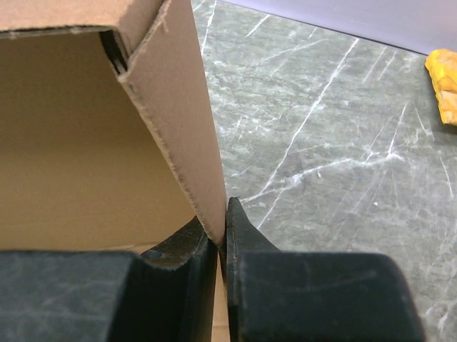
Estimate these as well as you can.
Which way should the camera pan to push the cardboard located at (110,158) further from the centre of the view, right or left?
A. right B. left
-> A. right
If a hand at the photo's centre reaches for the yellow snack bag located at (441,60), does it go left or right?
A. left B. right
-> B. right
